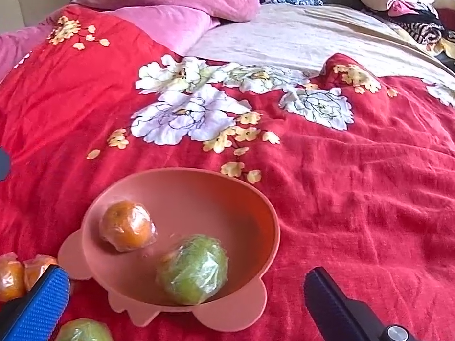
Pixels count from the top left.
Would the pink bowl at (x=229, y=194) fit inside a box that only just holds the wrapped green fruit at (x=193, y=269)? Format: JSON Answer: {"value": "no"}
Right or left: which direction should I push the wrapped orange at (x=126, y=225) to widen its gap from the photo's centre line? Format: JSON Answer: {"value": "left"}
